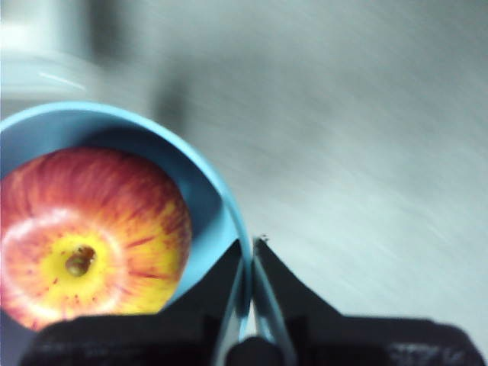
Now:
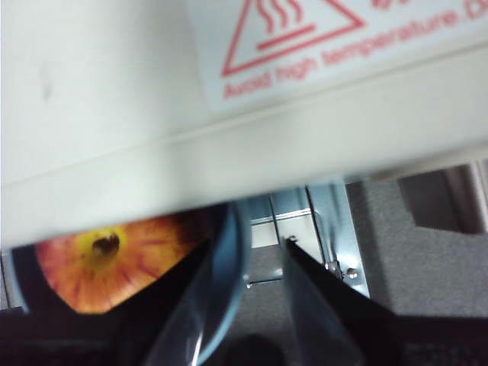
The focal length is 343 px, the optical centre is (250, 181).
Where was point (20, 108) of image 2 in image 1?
out of view
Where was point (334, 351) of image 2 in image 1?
on the gripper
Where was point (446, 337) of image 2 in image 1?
on the gripper
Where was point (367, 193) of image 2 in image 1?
out of view
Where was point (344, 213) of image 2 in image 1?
out of view
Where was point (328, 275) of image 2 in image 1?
on the gripper
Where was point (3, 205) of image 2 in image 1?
out of view
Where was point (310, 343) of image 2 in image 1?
on the gripper
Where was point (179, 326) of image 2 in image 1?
on the gripper
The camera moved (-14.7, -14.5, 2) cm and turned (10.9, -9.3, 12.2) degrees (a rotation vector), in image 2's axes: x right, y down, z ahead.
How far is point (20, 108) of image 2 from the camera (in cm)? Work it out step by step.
Same point in image 1: out of view, so can't triangulate
Depth ≈ 6.5 cm
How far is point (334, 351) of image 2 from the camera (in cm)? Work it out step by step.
Same point in image 1: it moves with the camera, so can't triangulate
Depth ≈ 8.2 cm
